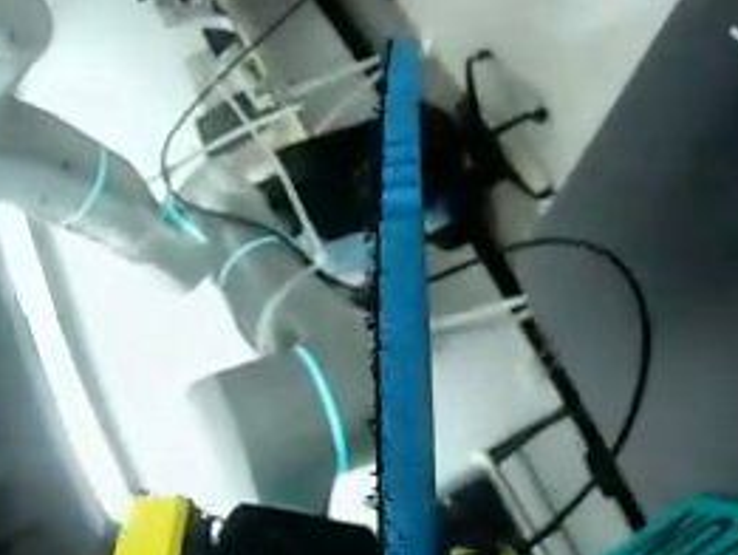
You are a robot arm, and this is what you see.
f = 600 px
Input: Pixel (504, 94) is it farther from camera than pixel (26, 460)?
Output: No.
Input: What's the depth to pixel (281, 86)? Answer in feet. Answer in a sentence.
Output: From where the picture was taken, pixel (281, 86) is about 10.8 feet away.
Input: Quick check: how far is pixel (473, 380) from pixel (504, 94)? Answer in feet. Answer in a sentence.
Output: A string stretched from pixel (473, 380) to pixel (504, 94) would measure 5.1 feet.
Input: closer one? pixel (504, 140) / pixel (207, 349)
Answer in a sentence.
Output: For pixel (504, 140) versus pixel (207, 349), closer to the camera is pixel (504, 140).
Input: What's the depth of pixel (473, 380) in this frame? Answer in feet. Answer in a sentence.
Output: Looking through the camera, pixel (473, 380) is about 10.3 feet away.
Input: What is the distance between the camera and pixel (634, 208)? Answer in feet. Answer in a sentence.
Output: From the lens, pixel (634, 208) is about 1.6 feet away.
